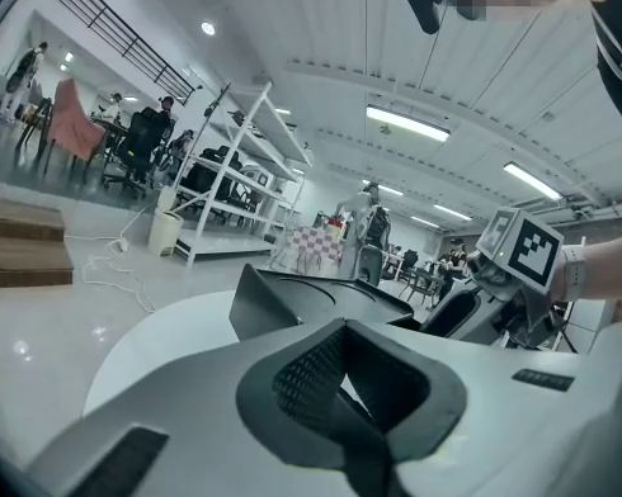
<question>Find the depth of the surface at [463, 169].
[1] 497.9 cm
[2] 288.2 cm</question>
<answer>2</answer>
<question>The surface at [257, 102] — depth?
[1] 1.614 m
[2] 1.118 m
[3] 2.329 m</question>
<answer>1</answer>
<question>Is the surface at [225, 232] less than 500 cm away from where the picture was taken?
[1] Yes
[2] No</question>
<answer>1</answer>
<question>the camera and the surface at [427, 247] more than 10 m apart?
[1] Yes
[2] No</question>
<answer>2</answer>
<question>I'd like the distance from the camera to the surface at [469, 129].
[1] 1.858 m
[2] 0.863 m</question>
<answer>1</answer>
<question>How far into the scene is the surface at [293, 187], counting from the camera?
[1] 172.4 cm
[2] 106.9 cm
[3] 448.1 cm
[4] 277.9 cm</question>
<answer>3</answer>
